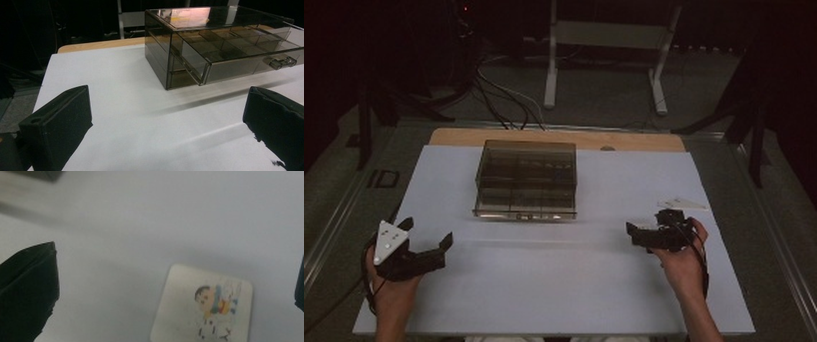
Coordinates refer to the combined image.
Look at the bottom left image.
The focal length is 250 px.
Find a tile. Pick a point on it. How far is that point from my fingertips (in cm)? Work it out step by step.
Where the fingertips would meet: pixel (170, 253), depth ≈ 11.2 cm
Tile: pixel (202, 314), depth ≈ 16.3 cm
Forward = object depth - fingertip depth = 16.3 - 11.2 = 5.1 cm
Right of the fingertips ≈ 2.5 cm
Down from the fingertips ≈ 4.3 cm
Distance = √(forward² + right² + down²) = √(5.1² + 2.5² + 4.3²) = 7.1 cm
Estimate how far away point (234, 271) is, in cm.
18.2
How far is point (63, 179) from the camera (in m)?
0.24
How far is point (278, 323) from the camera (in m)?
0.16
